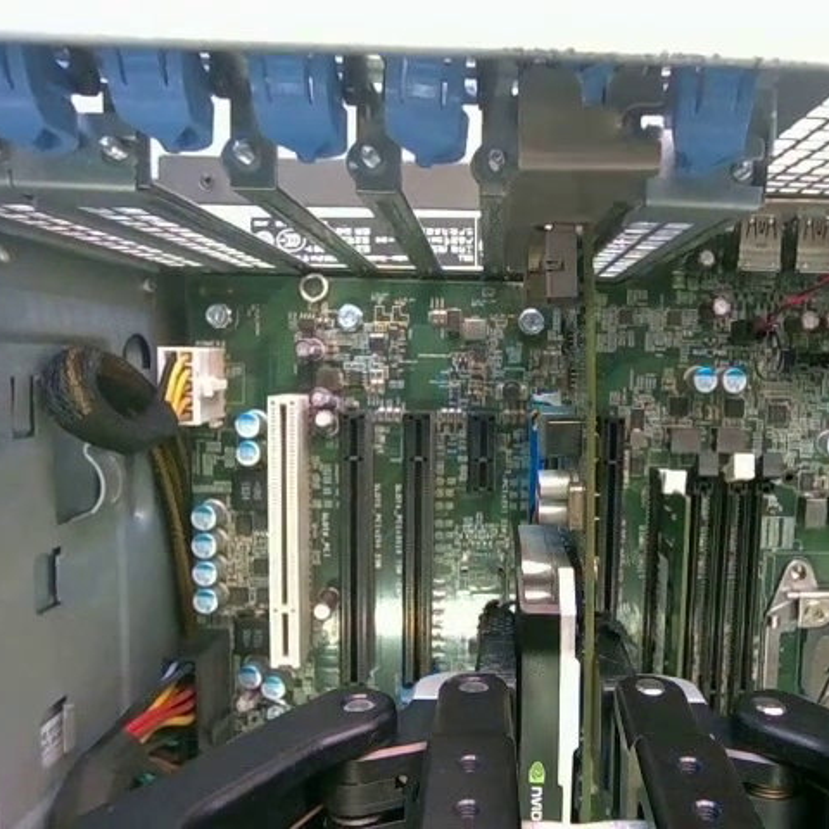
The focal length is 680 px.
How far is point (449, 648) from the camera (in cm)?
22.9
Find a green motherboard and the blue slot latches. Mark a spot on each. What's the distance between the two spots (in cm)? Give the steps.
Green motherboard: at (413, 346), depth ~ 22.0 cm
Blue slot latches: at (292, 95), depth ~ 9.5 cm
Offset in the image plane ~ 2.1 cm
Depth offset = 22.0 - 9.5 = 12.5 cm
Distance = sqrt(offset in the image plane**2 + depth offset**2) = sqrt(2.1**2 + 12.5**2) = 12.7 cm
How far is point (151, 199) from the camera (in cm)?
11.9
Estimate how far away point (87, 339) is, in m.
0.18
